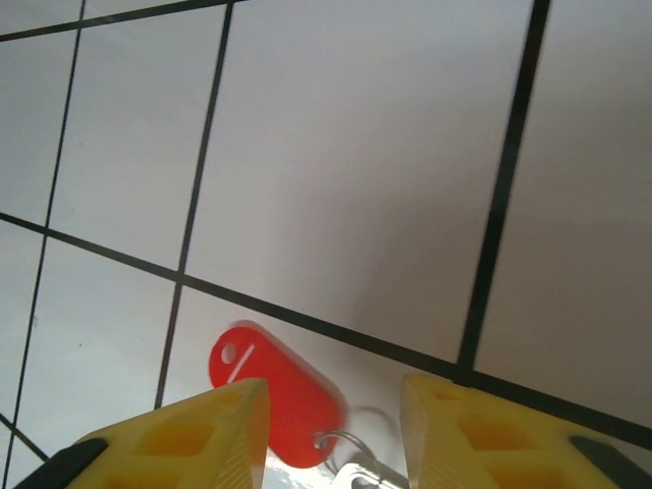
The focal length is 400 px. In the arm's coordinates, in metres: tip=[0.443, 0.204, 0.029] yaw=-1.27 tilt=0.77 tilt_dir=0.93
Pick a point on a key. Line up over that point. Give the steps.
Key: pixel (288, 399)
Spot straight below the gripper: (362, 385)
Gap right in the picture ≈ -0.023 m
Gap up in the picture ≈ -0.006 m
Picture right, in the arm's axes = (cos(yaw), sin(yaw)) = (cos(-1.27), sin(-1.27)) = (0.296, -0.955)
Picture up, in the arm's axes = (-sin(yaw), cos(yaw)) = (0.955, 0.296)
Move = gap right * picture right + gap up * picture up = -0.023 * (0.296, -0.955) + (-0.006) * (0.955, 0.296) = (-0.013, 0.020) m
Target = tip + move = (0.443, 0.204) + (-0.013, 0.020) = (0.430, 0.224) m
Distance to move = sqrt((-0.013)^2 + 0.020^2) = 0.024 m
Lined up already (within 0.02 m)? 0.024 >= 0.02, so no
